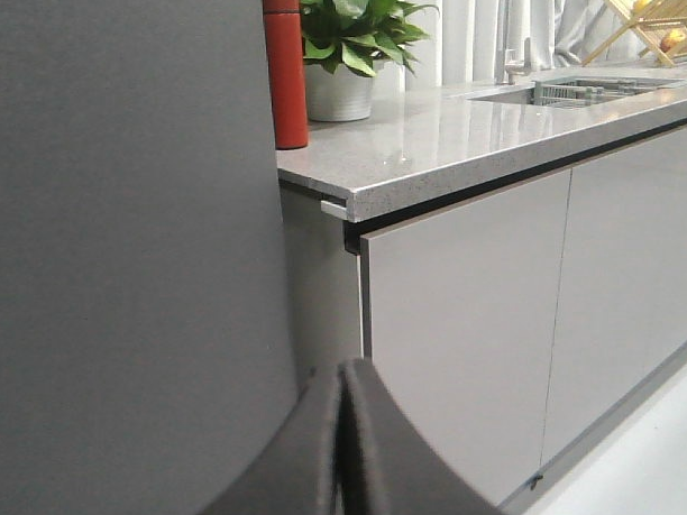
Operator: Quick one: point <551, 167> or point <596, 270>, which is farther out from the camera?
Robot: point <596, 270>
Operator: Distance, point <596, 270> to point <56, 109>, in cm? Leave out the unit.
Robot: 102.5
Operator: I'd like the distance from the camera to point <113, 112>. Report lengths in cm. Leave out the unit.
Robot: 46.0
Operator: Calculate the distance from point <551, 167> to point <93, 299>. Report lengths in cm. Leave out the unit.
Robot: 75.7
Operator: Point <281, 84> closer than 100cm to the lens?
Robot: Yes.
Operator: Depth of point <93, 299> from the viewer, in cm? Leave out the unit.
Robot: 50.0
